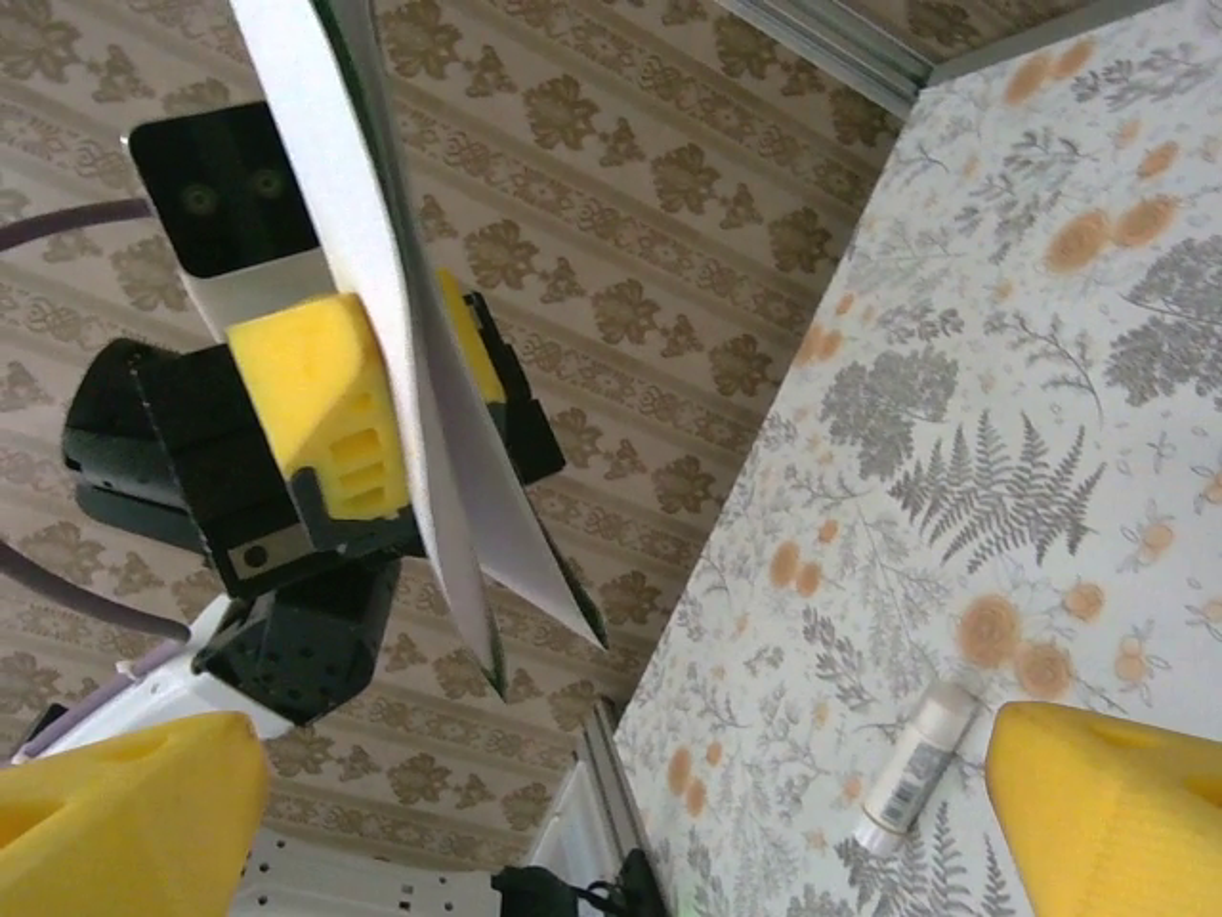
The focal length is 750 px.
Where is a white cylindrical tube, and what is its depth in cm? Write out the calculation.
Pixel: (898, 797)
Edges: (868, 849), (960, 686)
Size in the image = √((960 − 868)² + (849 − 686)²) = 187 px
True size ≈ 10.1 cm
Depth = focal length × true size / size in the image = 750 × 10.1 / 187 = 40.5 cm
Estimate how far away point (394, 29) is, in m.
0.65
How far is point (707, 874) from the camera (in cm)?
55.1
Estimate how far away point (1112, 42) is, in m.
0.48
